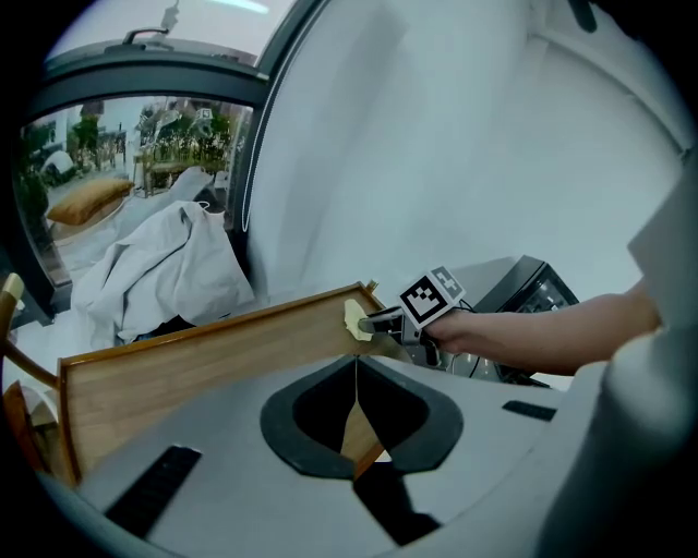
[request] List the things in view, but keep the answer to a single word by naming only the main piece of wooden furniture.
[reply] Table
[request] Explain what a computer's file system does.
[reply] A file system organises how data is stored, named and retrieved on a storage device.
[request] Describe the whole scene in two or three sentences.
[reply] A fisheye view shows a wooden table with a raised rim beside a pale wall and a dark-framed window, with white fabric draped near the window. A person's arm reaches in from the right with a gripper device bearing black-and-white square markers, which is at a pale yellow item on the table. Plants and an orange-brown cushion can be seen through the glass.
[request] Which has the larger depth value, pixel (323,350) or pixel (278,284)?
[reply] Pixel (278,284).
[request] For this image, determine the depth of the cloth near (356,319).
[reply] 345 mm.
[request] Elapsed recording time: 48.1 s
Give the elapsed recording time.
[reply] 48.1 seconds
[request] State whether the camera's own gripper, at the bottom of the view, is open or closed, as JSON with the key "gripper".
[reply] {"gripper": "closed"}
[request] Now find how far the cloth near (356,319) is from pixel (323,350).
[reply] 99 mm.
